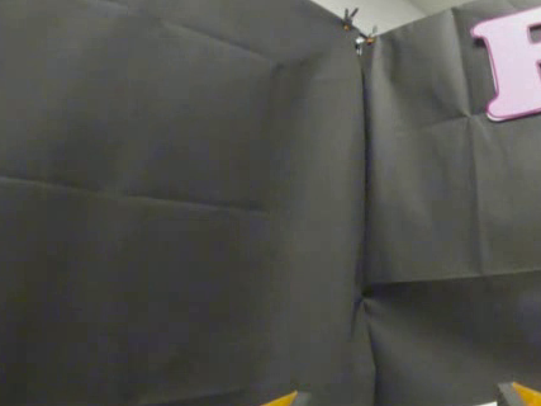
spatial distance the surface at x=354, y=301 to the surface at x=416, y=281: 16.9 cm
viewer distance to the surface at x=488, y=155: 79.0 cm
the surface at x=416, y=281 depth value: 84.3 cm
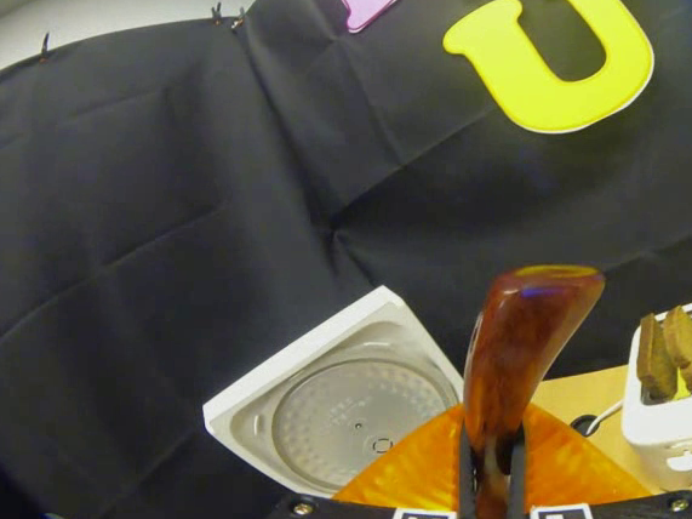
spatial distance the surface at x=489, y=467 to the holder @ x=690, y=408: 29.0 cm
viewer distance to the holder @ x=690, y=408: 22.0 cm
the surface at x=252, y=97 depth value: 92.7 cm
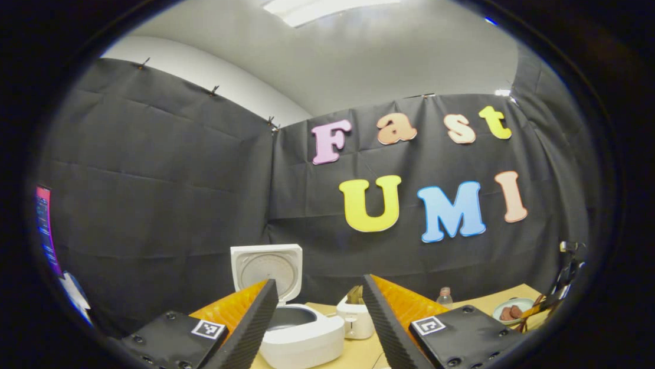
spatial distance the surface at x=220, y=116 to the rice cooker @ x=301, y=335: 137.2 cm
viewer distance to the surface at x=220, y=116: 106.0 cm
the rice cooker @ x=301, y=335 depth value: 28.1 cm
